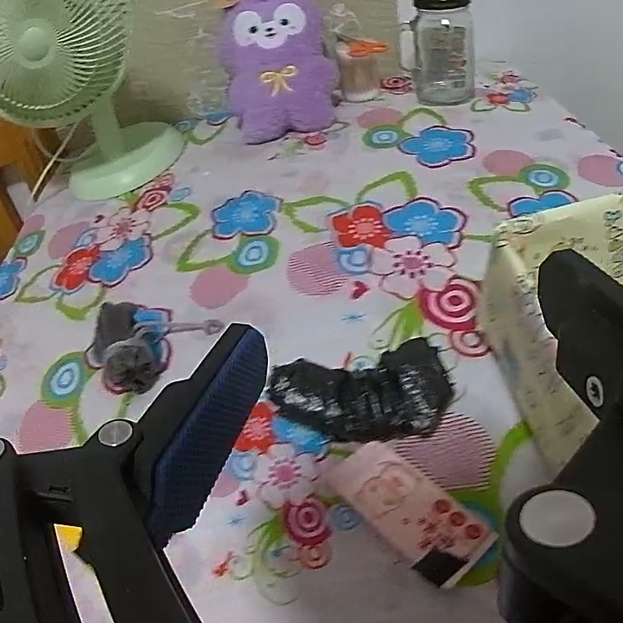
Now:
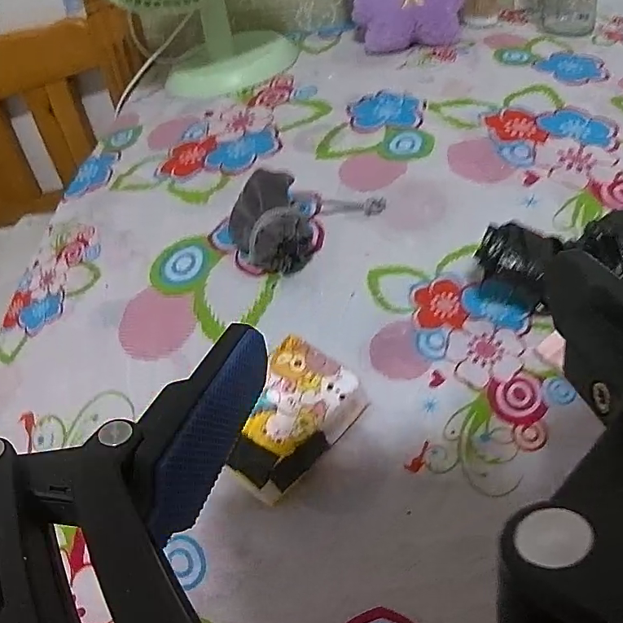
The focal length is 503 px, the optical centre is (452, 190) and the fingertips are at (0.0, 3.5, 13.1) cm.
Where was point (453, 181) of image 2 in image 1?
[287, 295]
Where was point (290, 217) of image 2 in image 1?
[130, 347]
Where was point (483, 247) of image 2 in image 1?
[273, 383]
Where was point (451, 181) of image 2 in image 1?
[285, 295]
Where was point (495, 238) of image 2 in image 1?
[281, 376]
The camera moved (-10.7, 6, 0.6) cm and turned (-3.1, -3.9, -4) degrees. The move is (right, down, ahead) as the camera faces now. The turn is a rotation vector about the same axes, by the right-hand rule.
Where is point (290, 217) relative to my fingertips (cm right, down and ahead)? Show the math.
Same point in image 1: (130, 347)
Lens distortion: too large to triangulate
Estimated depth: about 29.0 cm
Right of the camera: about -9.7 cm
Down from the camera: about 1.6 cm
From the fingertips = (right, down, depth) - fingertips = (-9.7, 1.6, 29.0) - (0.0, 3.5, 13.1) = (-9.7, -1.9, 15.9) cm
Between the fingers? no
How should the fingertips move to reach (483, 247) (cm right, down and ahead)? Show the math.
Same point in image 1: (273, 383)
Lens distortion: too large to triangulate
Estimated depth: about 25.9 cm
Right of the camera = (x - centre x) * depth / focal length = (483 - 452) * 25.9 / 503 = 1.6 cm
Down from the camera = (y - centre y) * depth / focal length = (247 - 190) * 25.9 / 503 = 2.9 cm
From the fingertips = (right, down, depth) - fingertips = (1.6, 2.9, 25.9) - (0.0, 3.5, 13.1) = (1.6, -0.6, 12.8) cm
Between the fingers? no
